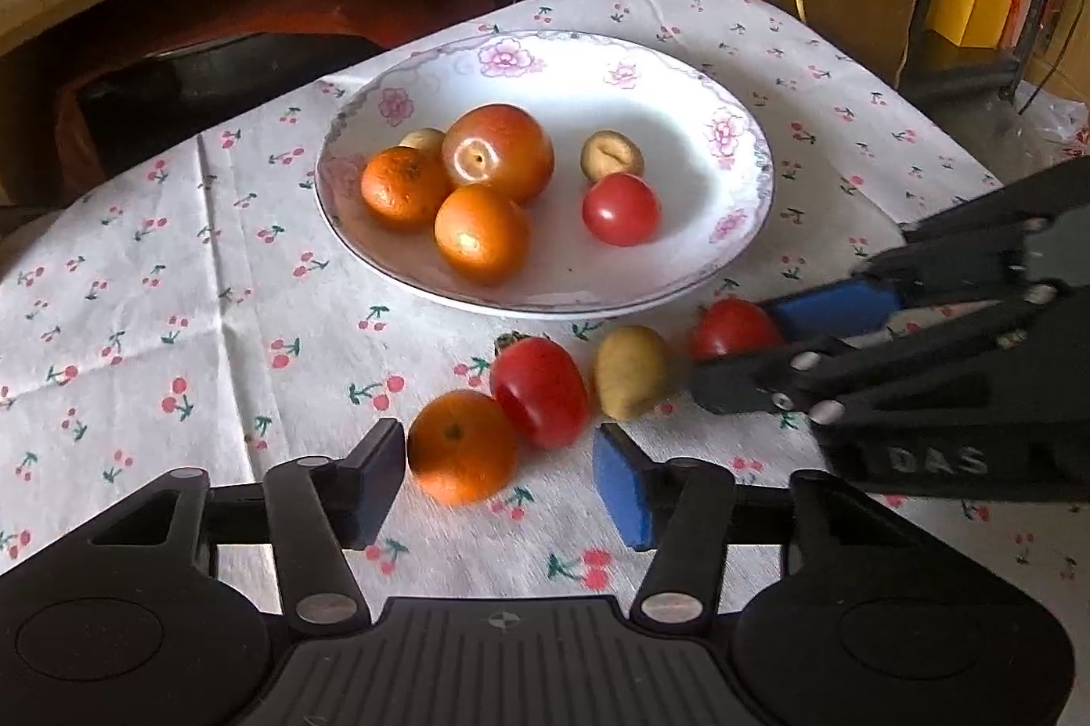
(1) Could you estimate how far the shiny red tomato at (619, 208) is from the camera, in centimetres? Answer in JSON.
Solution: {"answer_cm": 20.5}
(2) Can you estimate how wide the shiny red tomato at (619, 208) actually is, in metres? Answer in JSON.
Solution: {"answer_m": 0.029}
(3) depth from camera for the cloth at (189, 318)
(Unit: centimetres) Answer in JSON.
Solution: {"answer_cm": 21.3}
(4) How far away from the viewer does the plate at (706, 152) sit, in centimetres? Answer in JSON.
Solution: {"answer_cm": 24.0}
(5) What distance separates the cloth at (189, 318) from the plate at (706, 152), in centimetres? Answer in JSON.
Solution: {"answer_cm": 22.9}
